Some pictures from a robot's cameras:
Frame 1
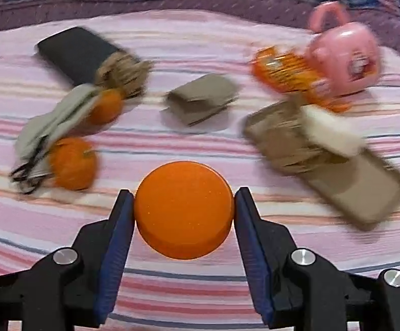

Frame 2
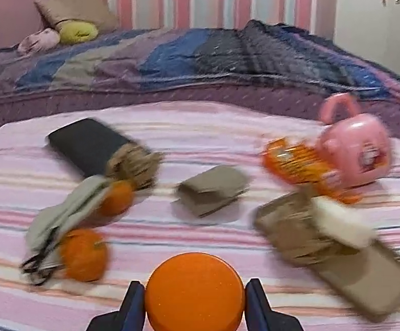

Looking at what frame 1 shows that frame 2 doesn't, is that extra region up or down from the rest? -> down
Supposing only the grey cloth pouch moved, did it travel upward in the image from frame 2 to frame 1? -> yes
